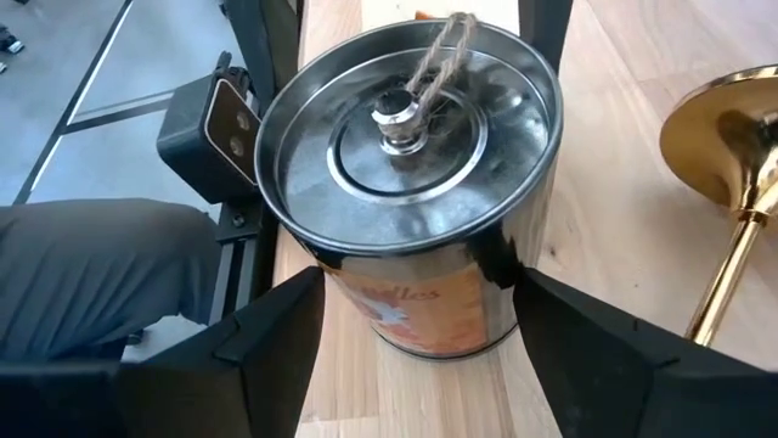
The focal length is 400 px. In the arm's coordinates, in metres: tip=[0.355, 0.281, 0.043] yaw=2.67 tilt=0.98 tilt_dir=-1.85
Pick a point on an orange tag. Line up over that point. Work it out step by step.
Orange tag: pixel (426, 314)
Going straight down, the gripper lands at: (425, 284)
Offset right in the image ≈ 0.000 m
Offset up in the image ≈ -0.008 m
Image right, in the arm's axes = (cos(yaw), sin(yaw)) = (cos(2.67), sin(2.67)) = (-0.891, 0.454)
Image up, in the arm's axes = (-sin(yaw), cos(yaw)) = (-0.454, -0.891)
Move = offset right × image right + offset up × image up = 0.000 × (-0.891, 0.454) + (-0.008) × (-0.454, -0.891) = (0.004, 0.007) m
Goal = tip + move = (0.355, 0.281) + (0.004, 0.007) = (0.359, 0.288) m
Length of the move = √(0.004² + 0.007²) = 0.008 m
Lined up to begin with (within 0.02 m)? 0.008 < 0.02, so yes
